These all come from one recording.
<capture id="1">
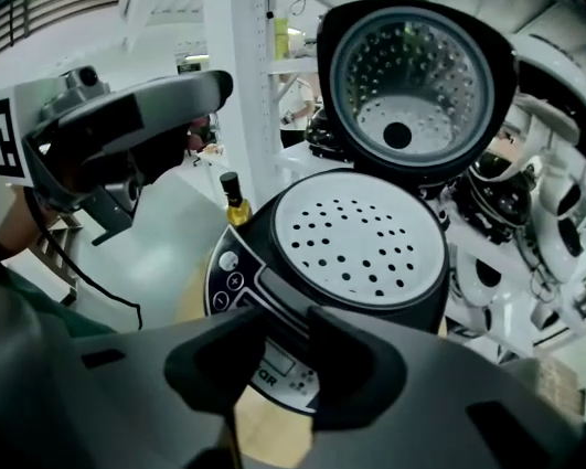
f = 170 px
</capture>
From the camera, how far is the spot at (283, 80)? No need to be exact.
roughly 57 centimeters
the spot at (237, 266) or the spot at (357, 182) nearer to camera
the spot at (237, 266)
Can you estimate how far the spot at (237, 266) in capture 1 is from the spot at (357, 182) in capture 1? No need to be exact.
roughly 23 centimeters
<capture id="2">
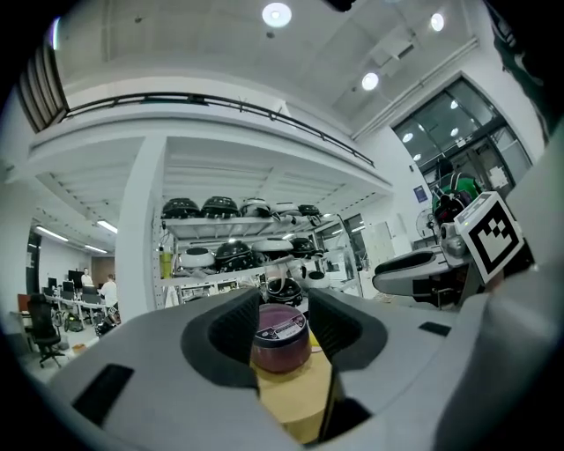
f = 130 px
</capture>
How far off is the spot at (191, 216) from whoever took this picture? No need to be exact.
roughly 88 centimeters
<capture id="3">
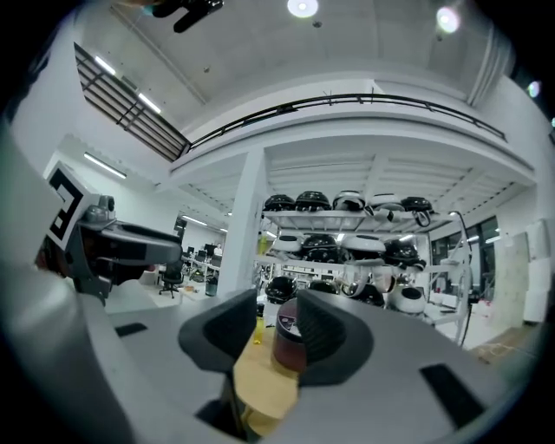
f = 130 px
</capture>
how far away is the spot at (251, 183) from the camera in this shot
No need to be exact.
roughly 128 centimeters
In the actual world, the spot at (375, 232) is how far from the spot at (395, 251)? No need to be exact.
roughly 61 centimeters
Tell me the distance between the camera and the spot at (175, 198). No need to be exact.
roughly 347 centimeters
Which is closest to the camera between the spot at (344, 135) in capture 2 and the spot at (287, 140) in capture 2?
the spot at (287, 140) in capture 2
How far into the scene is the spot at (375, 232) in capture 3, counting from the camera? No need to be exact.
roughly 133 centimeters
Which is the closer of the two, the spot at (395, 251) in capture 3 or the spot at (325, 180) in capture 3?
the spot at (395, 251) in capture 3
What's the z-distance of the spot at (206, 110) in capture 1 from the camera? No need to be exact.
roughly 7 centimeters
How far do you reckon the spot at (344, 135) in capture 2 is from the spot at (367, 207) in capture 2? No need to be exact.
roughly 269 centimeters
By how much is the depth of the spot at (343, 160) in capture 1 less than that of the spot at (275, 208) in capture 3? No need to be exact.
47 centimeters
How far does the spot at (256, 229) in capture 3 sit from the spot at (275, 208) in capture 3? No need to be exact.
roughly 27 centimeters
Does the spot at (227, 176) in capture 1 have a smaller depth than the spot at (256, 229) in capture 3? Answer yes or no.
yes
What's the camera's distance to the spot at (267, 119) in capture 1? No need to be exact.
roughly 67 centimeters
